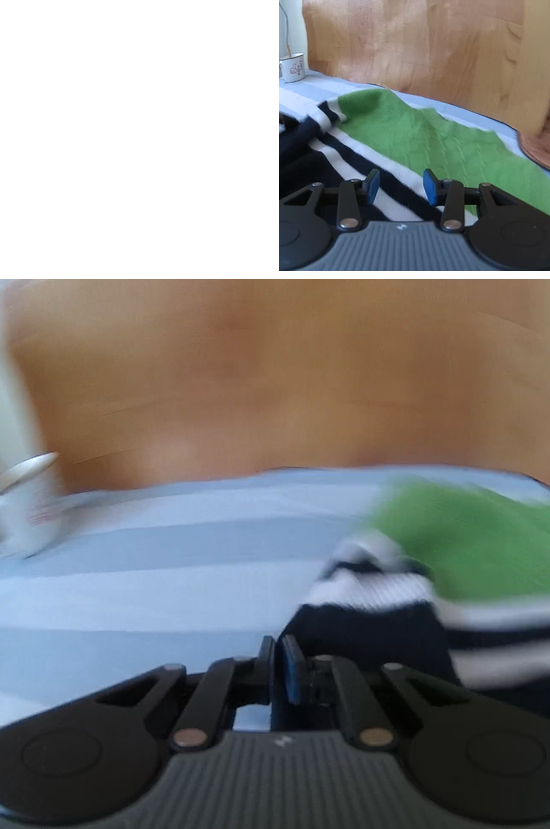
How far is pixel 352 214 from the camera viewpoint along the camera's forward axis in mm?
62

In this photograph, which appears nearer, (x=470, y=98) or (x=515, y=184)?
(x=515, y=184)

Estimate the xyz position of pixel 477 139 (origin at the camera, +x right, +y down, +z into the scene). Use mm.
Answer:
(103, 7, 268)

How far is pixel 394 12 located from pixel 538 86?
0.305 meters

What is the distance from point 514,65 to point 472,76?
0.082m

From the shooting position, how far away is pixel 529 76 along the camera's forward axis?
0.229 m

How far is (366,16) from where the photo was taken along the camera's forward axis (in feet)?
1.045

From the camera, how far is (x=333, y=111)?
26.8 cm

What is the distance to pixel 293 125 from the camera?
237 millimetres

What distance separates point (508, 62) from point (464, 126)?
0.139 metres

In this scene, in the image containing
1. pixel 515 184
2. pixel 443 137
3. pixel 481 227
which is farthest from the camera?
pixel 443 137

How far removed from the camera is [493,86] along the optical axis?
10.80 inches

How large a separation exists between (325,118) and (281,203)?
0.220 m

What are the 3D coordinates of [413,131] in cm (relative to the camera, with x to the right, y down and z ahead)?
(-0.2, -0.6, 26.8)

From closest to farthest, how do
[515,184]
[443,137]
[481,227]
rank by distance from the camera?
[481,227] < [515,184] < [443,137]

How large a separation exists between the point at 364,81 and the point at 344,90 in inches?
2.57

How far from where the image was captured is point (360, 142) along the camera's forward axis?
0.814ft

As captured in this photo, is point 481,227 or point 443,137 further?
point 443,137

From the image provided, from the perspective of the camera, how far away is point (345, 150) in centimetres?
23.5

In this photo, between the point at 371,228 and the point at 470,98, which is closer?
the point at 371,228

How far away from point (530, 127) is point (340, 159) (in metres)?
0.316

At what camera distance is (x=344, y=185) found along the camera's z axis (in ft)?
0.284

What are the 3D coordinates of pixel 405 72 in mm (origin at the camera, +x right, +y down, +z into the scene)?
(-18, -136, 354)
